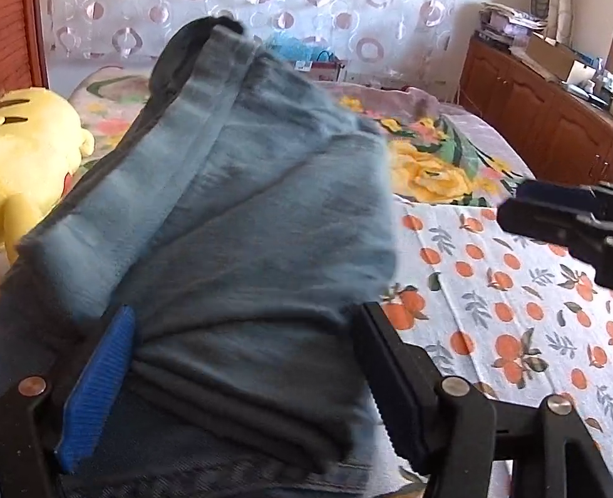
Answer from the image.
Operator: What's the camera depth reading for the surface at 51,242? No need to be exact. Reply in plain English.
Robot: That's 0.10 m.
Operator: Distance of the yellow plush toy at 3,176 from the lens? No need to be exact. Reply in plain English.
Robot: The yellow plush toy at 3,176 sits about 0.37 m away.
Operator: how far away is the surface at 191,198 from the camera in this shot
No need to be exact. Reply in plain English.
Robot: Roughly 0.15 m from the viewpoint.
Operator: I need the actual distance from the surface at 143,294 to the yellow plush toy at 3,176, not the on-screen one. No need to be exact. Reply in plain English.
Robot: That's roughly 0.43 m.
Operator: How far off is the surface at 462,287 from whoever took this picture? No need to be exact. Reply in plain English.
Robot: I'd say 0.30 m.
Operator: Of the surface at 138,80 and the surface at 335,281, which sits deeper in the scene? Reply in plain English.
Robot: The surface at 138,80 is deeper.
